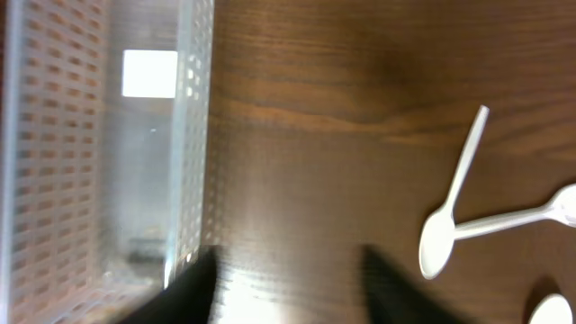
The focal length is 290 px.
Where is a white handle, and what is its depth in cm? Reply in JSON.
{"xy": [474, 134], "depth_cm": 27.8}
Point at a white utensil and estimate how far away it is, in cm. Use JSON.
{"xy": [436, 238], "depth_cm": 28.0}
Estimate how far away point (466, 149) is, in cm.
27.8
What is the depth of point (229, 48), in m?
0.28
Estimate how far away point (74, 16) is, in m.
0.25
